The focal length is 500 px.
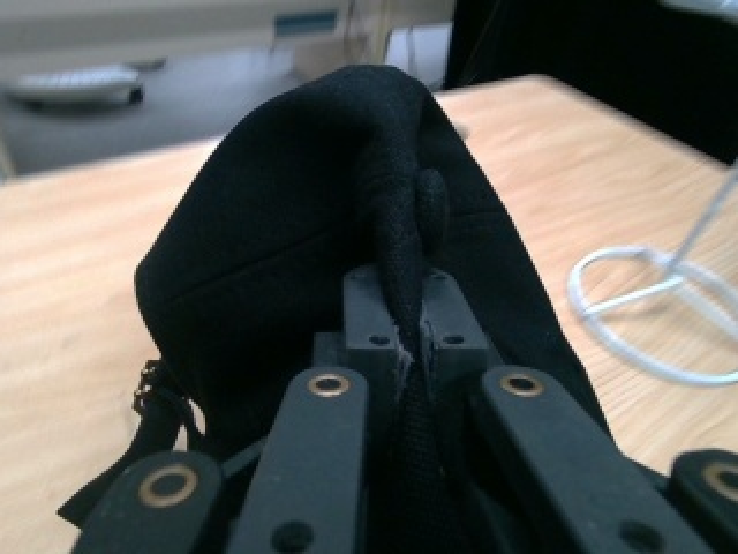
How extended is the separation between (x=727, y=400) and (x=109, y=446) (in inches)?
14.98

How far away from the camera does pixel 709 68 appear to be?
1.01m

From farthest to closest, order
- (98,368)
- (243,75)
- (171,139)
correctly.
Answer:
(243,75), (171,139), (98,368)

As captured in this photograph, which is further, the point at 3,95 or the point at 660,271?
the point at 3,95

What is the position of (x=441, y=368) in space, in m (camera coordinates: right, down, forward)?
(0.012, 0.015, 0.082)

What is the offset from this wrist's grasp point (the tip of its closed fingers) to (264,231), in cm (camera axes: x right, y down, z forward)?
(-3.0, -1.9, 1.2)

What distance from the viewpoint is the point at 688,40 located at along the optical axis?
1025 millimetres

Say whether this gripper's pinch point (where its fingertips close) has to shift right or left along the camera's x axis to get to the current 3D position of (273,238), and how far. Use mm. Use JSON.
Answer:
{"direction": "left", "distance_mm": 28}

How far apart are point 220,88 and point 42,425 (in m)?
1.77

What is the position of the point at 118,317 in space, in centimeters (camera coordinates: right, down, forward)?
(-16.8, 2.7, 32.5)

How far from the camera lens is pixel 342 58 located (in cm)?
163.9

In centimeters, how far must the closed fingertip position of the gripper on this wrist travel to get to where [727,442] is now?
30.6

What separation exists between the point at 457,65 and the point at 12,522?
1.51 m

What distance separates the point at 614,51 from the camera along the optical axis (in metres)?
1.16

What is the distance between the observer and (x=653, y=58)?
3.591 ft

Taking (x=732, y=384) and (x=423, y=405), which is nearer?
(x=423, y=405)

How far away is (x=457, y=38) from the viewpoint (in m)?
1.44

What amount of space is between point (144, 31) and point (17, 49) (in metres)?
0.29

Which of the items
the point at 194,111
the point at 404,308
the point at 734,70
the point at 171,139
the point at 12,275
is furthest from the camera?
the point at 194,111

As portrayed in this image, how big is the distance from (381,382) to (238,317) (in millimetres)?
61

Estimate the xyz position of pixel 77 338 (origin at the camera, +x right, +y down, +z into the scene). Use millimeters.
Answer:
(-187, 39, 309)

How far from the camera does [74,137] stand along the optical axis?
1.47m

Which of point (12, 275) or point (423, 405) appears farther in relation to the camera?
point (12, 275)

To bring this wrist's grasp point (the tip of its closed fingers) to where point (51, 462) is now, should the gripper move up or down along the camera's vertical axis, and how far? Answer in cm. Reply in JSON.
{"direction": "down", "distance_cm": 8.9}

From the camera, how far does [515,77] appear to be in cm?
142.7

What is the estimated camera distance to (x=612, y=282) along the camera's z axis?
1.353 ft

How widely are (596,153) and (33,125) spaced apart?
1626 mm
